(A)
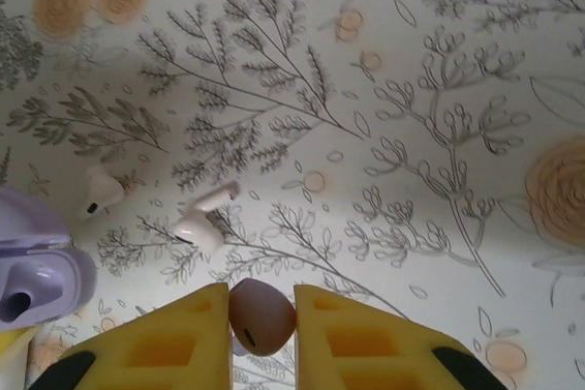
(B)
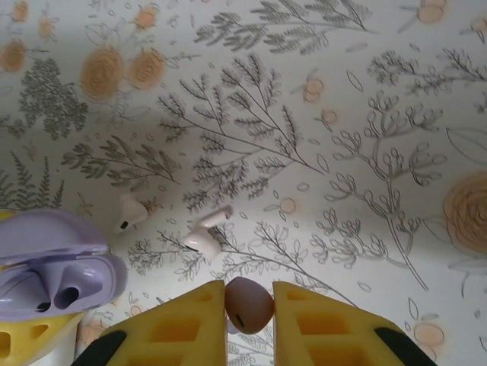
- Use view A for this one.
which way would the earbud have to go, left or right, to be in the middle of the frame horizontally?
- right
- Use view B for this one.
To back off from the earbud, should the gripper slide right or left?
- right
